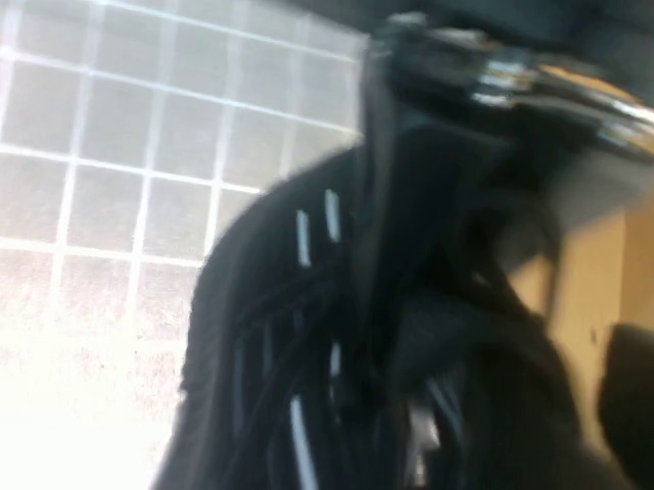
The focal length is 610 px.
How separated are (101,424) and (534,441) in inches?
12.01

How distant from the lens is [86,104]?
33.8cm

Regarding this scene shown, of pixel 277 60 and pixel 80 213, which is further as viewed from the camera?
pixel 277 60

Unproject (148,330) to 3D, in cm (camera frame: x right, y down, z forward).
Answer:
(-9.5, 4.4, 34.6)

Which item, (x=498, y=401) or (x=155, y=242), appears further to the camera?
(x=155, y=242)

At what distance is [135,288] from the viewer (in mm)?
344

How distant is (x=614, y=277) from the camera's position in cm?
41.8

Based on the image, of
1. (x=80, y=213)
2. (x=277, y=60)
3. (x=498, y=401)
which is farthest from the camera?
(x=277, y=60)

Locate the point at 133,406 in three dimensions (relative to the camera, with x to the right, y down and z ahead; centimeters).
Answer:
(-10.2, 8.6, 34.1)

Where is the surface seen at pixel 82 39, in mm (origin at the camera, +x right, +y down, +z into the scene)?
(-129, -116, 339)

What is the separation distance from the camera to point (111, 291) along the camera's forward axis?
1.115 ft

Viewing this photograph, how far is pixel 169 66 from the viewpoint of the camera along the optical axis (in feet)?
1.166

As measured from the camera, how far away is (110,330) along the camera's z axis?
1.112 feet

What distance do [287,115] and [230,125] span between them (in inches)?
1.46

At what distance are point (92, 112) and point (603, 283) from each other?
0.340 metres

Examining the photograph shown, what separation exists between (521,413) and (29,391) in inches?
11.97

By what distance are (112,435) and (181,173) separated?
0.150 metres

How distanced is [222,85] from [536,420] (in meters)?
0.322

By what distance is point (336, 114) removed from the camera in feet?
1.289

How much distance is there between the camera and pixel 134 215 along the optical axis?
0.346m

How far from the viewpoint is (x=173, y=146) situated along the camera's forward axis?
13.95 inches

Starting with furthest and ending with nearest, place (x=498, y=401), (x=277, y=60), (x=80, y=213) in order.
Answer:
1. (x=277, y=60)
2. (x=80, y=213)
3. (x=498, y=401)

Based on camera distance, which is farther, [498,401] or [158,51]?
[158,51]
